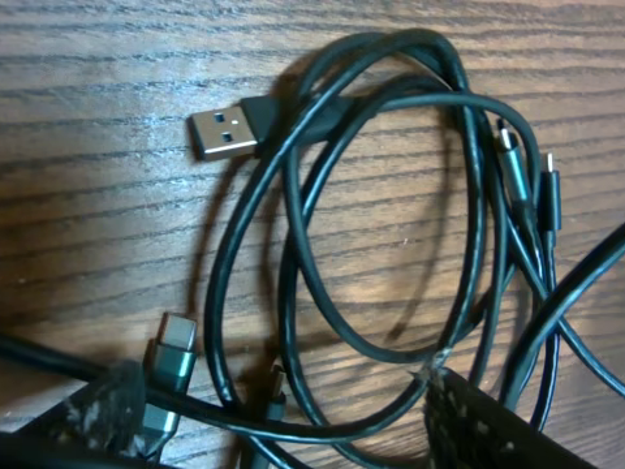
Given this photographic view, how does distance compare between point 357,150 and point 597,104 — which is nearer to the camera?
point 357,150

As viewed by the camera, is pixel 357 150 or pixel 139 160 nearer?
pixel 139 160

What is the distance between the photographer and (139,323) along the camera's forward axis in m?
0.103

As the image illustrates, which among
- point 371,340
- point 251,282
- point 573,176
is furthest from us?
point 573,176

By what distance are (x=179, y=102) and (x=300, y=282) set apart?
59 millimetres

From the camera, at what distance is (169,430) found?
106 millimetres

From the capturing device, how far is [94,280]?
9.7 cm

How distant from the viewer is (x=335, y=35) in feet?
0.393

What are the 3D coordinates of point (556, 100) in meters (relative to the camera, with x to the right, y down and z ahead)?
(0.096, -0.053, 0.170)

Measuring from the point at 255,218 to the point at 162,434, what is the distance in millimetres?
61

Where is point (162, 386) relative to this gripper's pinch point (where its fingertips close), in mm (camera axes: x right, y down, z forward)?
(-32, 4, 10)

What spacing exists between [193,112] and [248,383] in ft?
0.248

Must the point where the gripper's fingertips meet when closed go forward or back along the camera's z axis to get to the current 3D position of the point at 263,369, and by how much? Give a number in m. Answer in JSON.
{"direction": "forward", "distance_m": 0.027}

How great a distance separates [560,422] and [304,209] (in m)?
0.175

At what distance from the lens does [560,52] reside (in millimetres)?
168

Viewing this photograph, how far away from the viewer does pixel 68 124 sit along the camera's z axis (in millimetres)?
90

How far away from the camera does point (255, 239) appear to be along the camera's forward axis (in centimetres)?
11.5

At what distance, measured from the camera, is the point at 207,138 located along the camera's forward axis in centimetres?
10.4

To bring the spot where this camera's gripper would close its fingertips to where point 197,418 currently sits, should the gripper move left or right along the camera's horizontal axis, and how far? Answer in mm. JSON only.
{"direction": "left", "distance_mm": 24}

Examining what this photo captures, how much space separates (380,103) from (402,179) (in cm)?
2.8

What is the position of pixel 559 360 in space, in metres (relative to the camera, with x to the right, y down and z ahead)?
(0.111, 0.057, 0.194)

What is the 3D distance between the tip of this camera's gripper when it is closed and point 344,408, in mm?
51

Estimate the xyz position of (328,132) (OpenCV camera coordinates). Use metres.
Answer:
(0.004, -0.028, 0.118)

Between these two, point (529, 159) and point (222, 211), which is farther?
point (529, 159)

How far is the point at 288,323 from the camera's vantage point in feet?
0.389

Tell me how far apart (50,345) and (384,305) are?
9.6cm

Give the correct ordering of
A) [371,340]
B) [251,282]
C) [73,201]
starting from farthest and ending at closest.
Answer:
[371,340], [251,282], [73,201]
